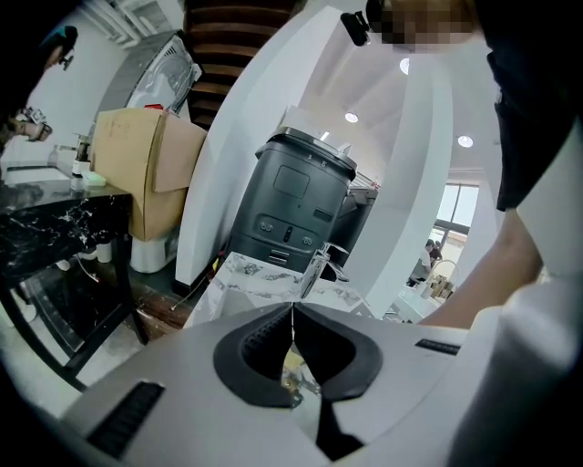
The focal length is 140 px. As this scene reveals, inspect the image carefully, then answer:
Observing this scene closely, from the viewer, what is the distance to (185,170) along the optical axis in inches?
17.49

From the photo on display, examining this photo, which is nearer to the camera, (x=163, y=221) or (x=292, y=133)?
(x=163, y=221)

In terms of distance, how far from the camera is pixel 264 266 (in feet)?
1.246

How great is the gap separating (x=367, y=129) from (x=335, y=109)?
1.344m

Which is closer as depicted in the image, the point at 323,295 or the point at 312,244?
the point at 323,295

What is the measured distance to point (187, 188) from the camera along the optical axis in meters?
0.516

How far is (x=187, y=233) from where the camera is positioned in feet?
1.851

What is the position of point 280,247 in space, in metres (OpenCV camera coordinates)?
(-0.053, 0.065, 0.712)

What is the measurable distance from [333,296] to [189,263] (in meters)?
0.688

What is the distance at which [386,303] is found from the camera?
525 mm

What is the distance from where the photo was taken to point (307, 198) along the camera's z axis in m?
0.671

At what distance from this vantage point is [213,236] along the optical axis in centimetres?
81.8

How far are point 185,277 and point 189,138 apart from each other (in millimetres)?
668

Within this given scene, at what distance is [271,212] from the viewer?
66.4 cm

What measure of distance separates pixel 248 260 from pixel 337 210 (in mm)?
574

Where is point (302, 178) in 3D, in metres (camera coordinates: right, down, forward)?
(0.061, -0.277, 0.640)

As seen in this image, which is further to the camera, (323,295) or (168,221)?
(168,221)

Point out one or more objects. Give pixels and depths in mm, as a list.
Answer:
- dark appliance (294, 211): 676 mm
